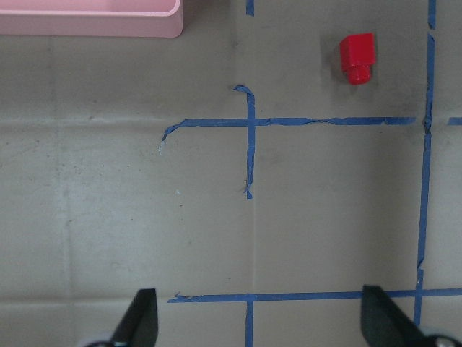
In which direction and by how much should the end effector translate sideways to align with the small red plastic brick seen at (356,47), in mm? My estimate is 138 millimeters to the right.
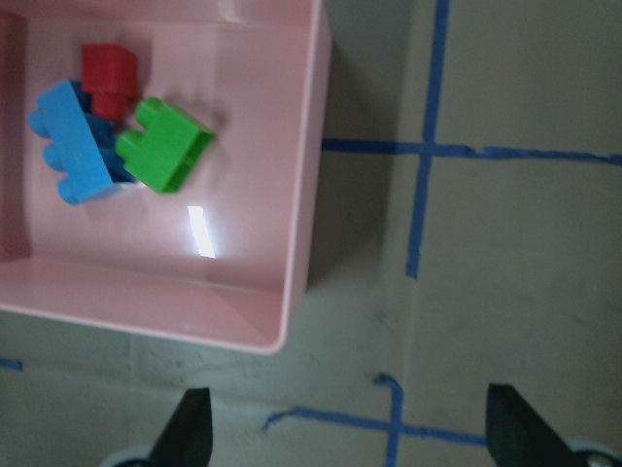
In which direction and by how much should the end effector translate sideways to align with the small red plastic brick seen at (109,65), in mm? My estimate is 174 millimeters to the left.
